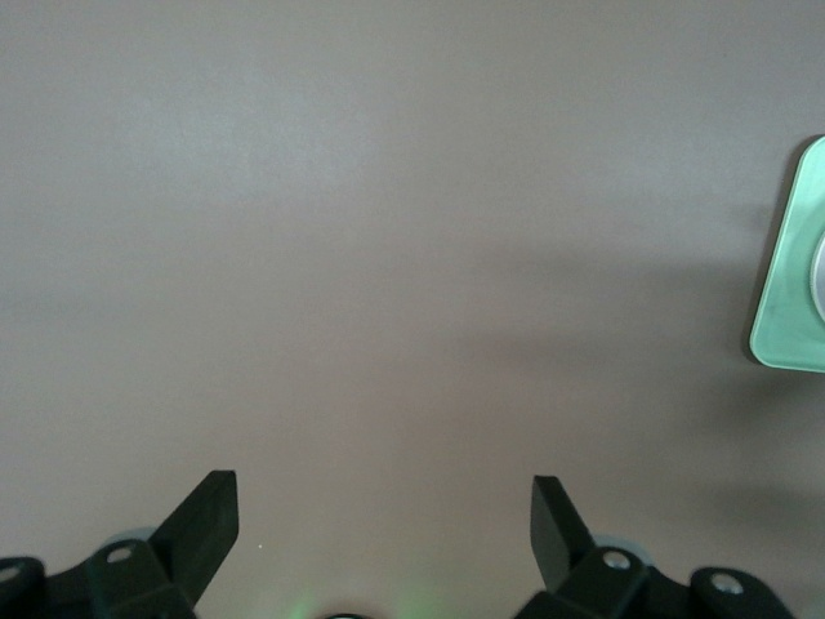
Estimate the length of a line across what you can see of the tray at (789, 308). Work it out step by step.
Real span ~ 22.5 cm
Opposite edges: (785, 176), (785, 369)
Apparent span = 369 - 176 = 193 px
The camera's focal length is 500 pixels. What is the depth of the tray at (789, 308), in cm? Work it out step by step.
Depth = focal length * real span / apparent span = 500 * 22.5 / 193 = 58.3 cm
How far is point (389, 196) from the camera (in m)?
0.56
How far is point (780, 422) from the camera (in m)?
0.62
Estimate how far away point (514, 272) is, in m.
0.58
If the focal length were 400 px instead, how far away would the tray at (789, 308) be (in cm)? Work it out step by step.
Depth = focal length * real span / apparent span = 400 * 22.5 / 193 = 46.6 cm
